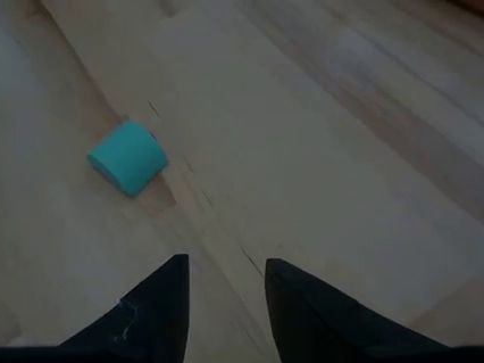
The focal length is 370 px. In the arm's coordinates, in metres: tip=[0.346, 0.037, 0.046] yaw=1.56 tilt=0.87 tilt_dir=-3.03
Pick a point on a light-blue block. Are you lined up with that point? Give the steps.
Light-blue block: pixel (128, 158)
Spot straight below the gripper: (241, 316)
Gap right in the picture ≈ -0.053 m
Gap up in the picture ≈ 0.077 m
Picture right, in the arm's axes = (cos(yaw), sin(yaw)) = (cos(1.56), sin(1.56)) = (0.011, 1.000)
Picture up, in the arm's axes = (-sin(yaw), cos(yaw)) = (-1.000, 0.011)
Move = gap right * picture right + gap up * picture up = -0.053 * (0.011, 1.000) + 0.077 * (-1.000, 0.011) = (-0.078, -0.052) m
Goal = tip + move = (0.346, 0.037) + (-0.078, -0.052) = (0.268, -0.015) m
Length of the move = sqrt((-0.078)^2 + (-0.052)^2) = 0.094 m
Lined up (within 0.02 m)? 0.094 >= 0.02, so no
